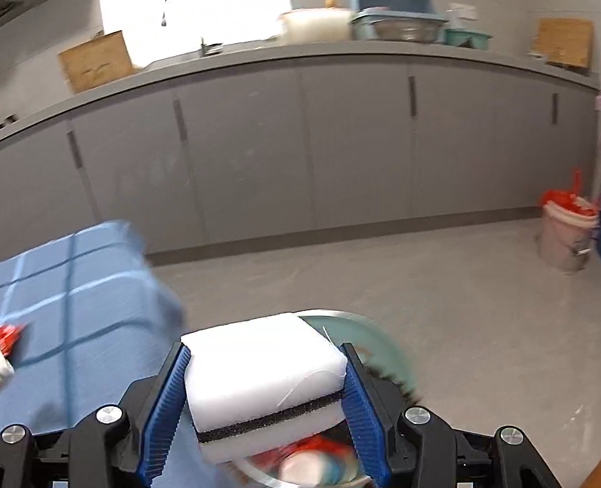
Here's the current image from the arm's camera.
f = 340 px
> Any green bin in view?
yes
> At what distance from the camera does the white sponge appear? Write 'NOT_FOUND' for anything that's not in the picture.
around 4.3 inches
